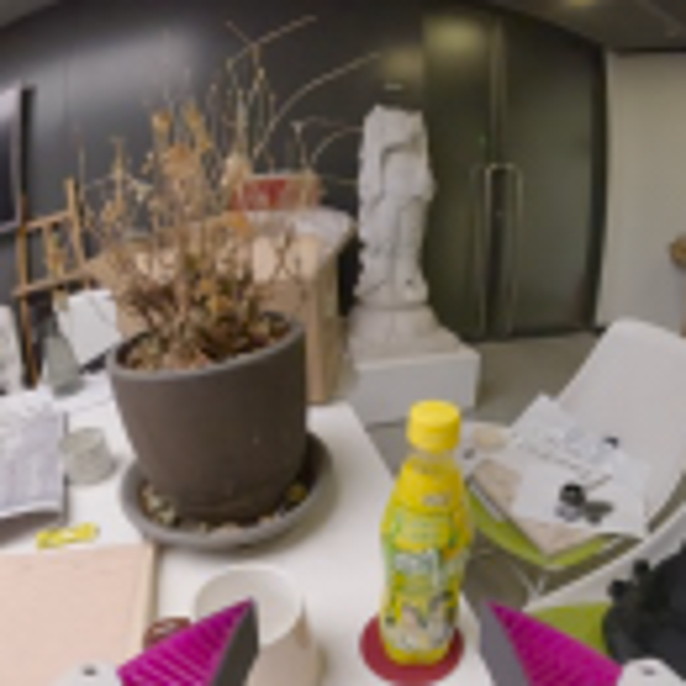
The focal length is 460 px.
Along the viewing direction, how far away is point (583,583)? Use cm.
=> 68.1
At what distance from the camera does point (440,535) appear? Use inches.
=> 10.3
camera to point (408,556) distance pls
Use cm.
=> 26.9
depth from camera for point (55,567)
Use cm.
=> 41.5
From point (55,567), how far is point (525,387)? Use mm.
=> 2635
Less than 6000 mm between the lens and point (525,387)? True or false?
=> true
